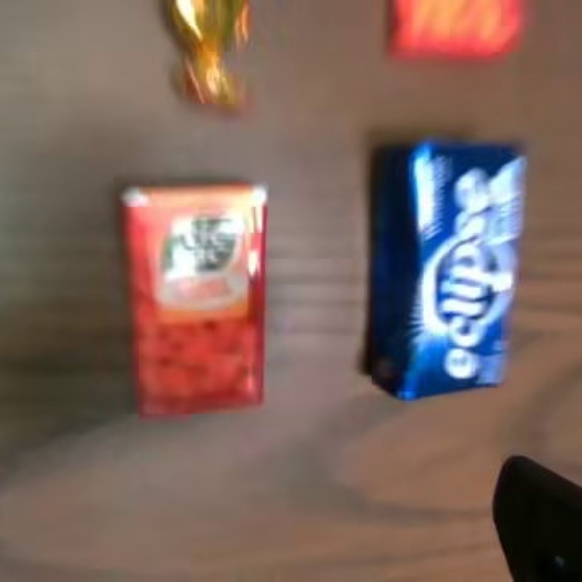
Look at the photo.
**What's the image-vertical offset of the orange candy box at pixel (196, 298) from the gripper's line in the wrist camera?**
up 0.6 centimeters

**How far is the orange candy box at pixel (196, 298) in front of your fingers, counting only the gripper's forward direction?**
6.3 centimeters

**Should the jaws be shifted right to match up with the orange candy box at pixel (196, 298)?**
no

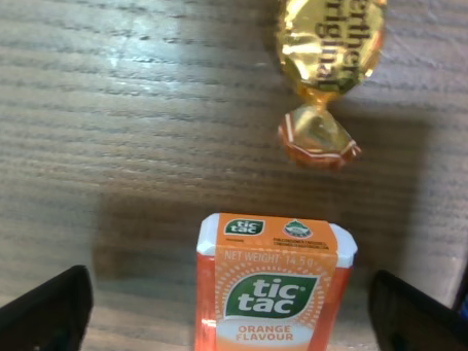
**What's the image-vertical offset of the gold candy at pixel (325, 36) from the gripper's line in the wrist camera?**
up 6.9 centimeters

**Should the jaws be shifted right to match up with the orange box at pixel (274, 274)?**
yes

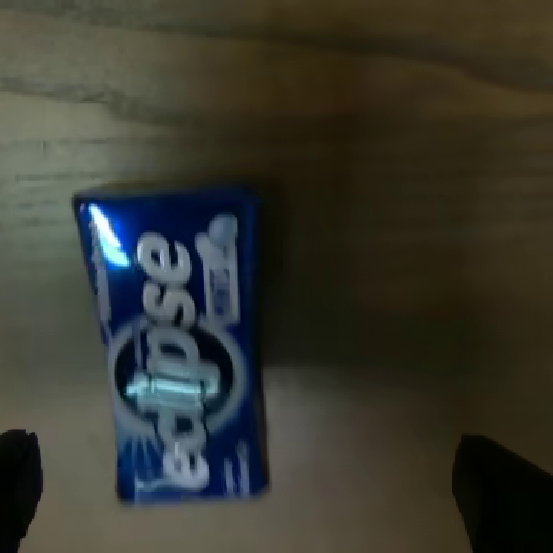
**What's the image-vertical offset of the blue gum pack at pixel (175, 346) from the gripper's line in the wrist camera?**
up 1.0 centimeters

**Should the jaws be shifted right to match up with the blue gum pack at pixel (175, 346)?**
no

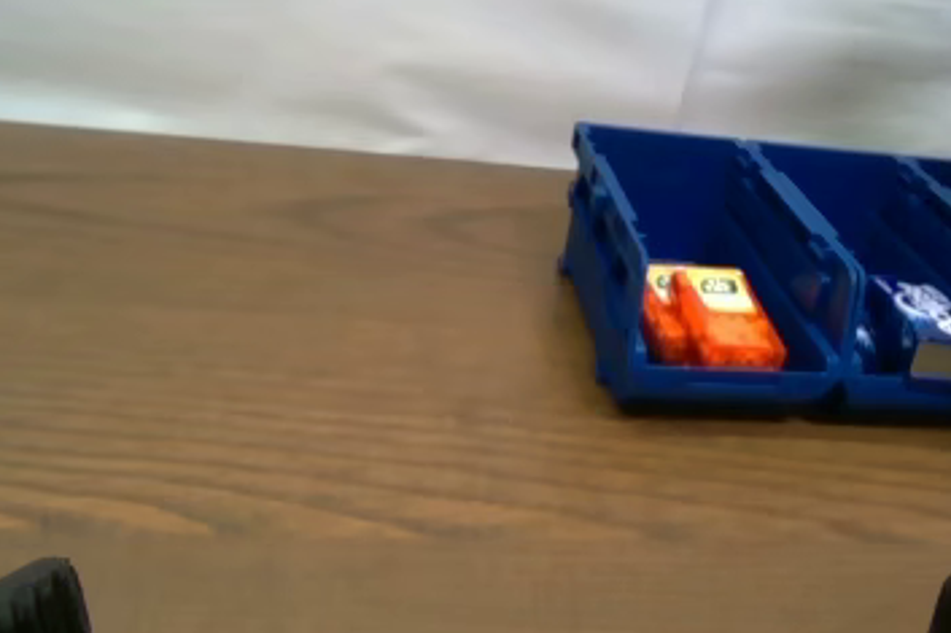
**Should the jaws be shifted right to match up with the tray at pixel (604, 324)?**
yes

